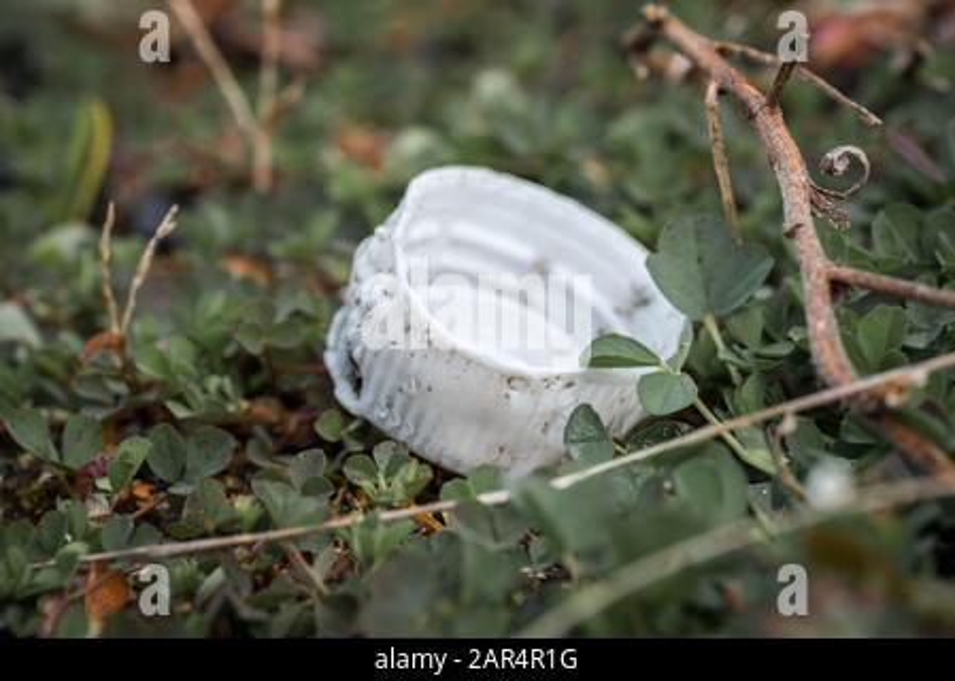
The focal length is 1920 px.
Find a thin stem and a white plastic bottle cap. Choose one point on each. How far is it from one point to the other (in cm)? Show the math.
Thin stem: at (800, 75), depth ≈ 18.4 cm
White plastic bottle cap: at (492, 320), depth ≈ 17.6 cm
Offset in the image plane ≈ 3.8 cm
Depth offset = 18.4 - 17.6 = 0.8 cm
Straight-line distance = sqrt(offset in the image plane^2 + depth offset^2) = sqrt(3.8^2 + 0.8^2) = 3.9 cm
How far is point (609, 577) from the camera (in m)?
0.134
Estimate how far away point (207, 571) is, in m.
0.148
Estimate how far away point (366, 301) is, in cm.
16.0
